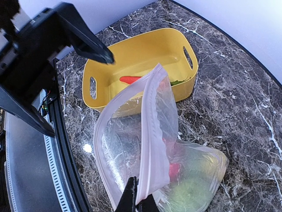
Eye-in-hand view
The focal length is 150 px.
Guess how far the point at (20, 130) is from the lens. Round it.
Answer:
0.62 meters.
Which lies at the greater depth: the point at (75, 39) or the point at (234, 99)?
Answer:
The point at (234, 99).
How far away from the viewer does the point at (229, 50) sit? Round it.
Answer:
0.44 meters.
What's the as-the-crow-flies distance from the point at (75, 39) to the point at (229, 50)? Round it.
Answer:
0.50 meters.
How far into the scene is the point at (114, 41), counting from the camera? Round it.
Answer:
0.63 meters.
The point at (38, 23): less than 0.2 meters from camera?
Answer:
Yep.
Find the depth of the point at (38, 134). Round it.
Answer:
0.56 meters.
